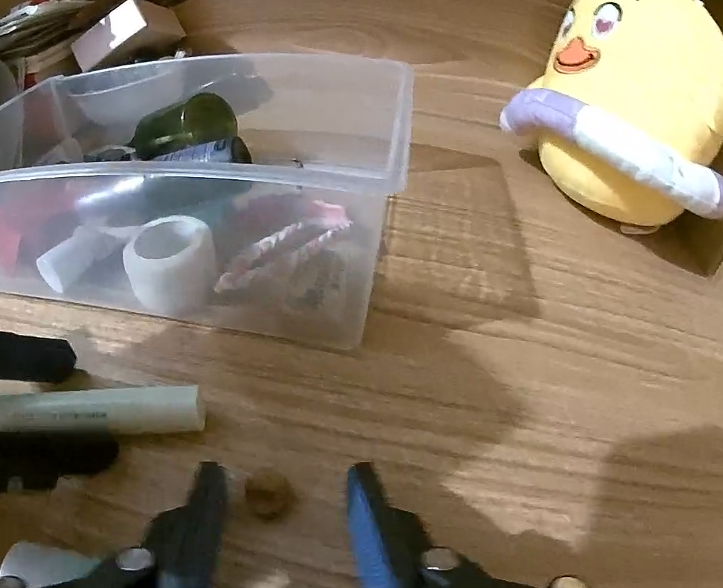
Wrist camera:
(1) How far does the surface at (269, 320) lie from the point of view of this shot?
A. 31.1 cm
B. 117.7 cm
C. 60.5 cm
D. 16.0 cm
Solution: D
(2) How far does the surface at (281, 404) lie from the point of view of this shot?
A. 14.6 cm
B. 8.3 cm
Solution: A
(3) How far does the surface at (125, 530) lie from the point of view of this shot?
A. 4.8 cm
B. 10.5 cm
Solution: B
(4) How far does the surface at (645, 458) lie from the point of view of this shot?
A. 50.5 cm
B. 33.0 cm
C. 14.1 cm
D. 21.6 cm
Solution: C
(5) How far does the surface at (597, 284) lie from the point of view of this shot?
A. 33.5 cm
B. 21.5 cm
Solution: B
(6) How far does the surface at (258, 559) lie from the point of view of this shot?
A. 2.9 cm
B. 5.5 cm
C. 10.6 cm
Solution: C
